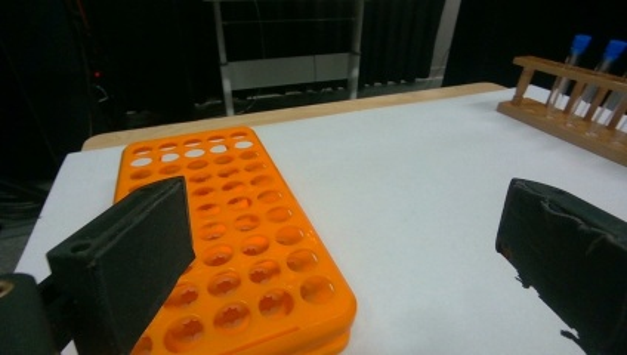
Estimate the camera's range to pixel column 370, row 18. Its depth is about 221.9 cm.
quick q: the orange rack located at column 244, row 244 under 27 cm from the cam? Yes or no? yes
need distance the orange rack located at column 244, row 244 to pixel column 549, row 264 Roughly 16.3 cm.
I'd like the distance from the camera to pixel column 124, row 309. 6.1 cm.
